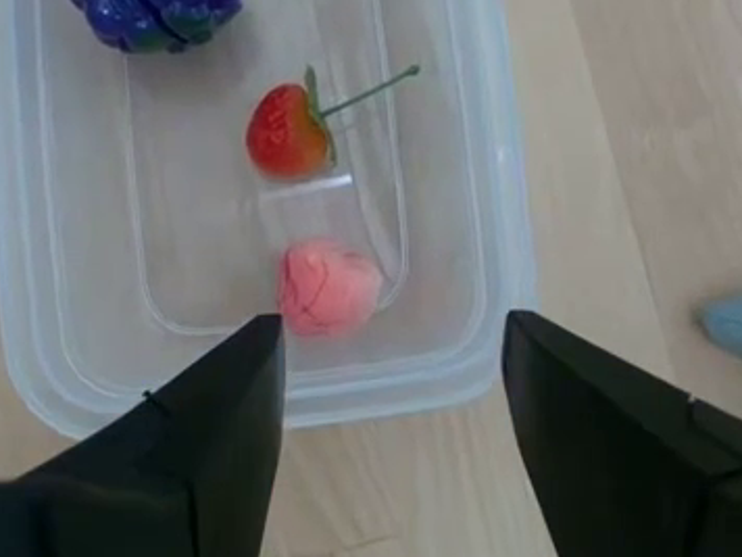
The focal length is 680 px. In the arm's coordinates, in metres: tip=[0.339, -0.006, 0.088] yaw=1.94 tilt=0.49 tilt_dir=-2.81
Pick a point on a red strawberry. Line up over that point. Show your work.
Red strawberry: pixel (290, 128)
Where the gripper would land: (360, 329)
Offset right in the picture ≈ -0.020 m
Offset up in the picture ≈ 0.055 m
Picture right, in the arm's axes = (cos(yaw), sin(yaw)) = (cos(1.94), sin(1.94)) = (-0.361, 0.933)
Picture up, in the arm's axes = (-sin(yaw), cos(yaw)) = (-0.933, -0.361)
Move = offset right · picture right + offset up · picture up = -0.020 · (-0.361, 0.933) + 0.055 · (-0.933, -0.361) = (-0.044, -0.039) m
New position = tip + move = (0.339, -0.006) + (-0.044, -0.039) = (0.295, -0.045) m
Distance to move = √((-0.044)² + (-0.039)²) = 0.059 m
Lined up to begin with (within 0.02 m)? 0.059 ≥ 0.02, so no
